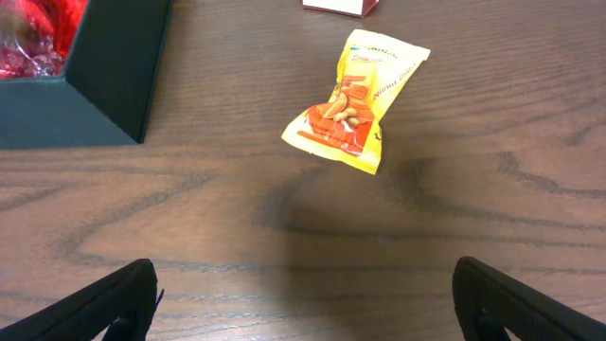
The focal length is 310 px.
1. How far is the yellow snack packet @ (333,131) displaced vertically from the end effector's aim, in the end effector frame, in centimetres? Reply in plain English.
Just 1.2 centimeters up.
2. Is the yellow snack packet still farther away than 20 centimeters along the line the tool tip is pointing?
No
3. Is the yellow snack packet positioned to the left or right of the gripper in this frame? Reply in plain English.
Right, as far as I can tell.
